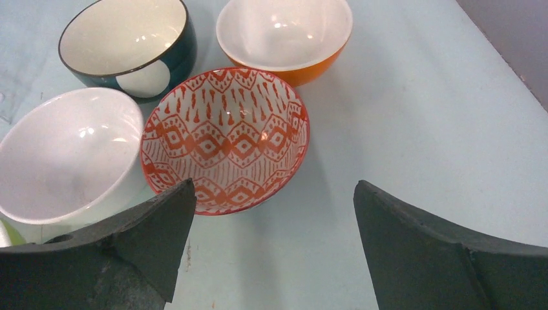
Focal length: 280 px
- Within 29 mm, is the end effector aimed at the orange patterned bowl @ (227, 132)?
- No
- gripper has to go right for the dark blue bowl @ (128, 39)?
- No
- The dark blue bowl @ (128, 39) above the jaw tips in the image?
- Yes
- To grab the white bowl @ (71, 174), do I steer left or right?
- Left
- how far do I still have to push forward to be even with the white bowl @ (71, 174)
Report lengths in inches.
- 2.3 in
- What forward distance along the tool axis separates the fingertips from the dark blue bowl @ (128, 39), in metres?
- 0.187 m
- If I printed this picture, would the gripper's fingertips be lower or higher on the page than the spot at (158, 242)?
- Higher
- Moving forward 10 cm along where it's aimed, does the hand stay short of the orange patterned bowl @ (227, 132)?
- No
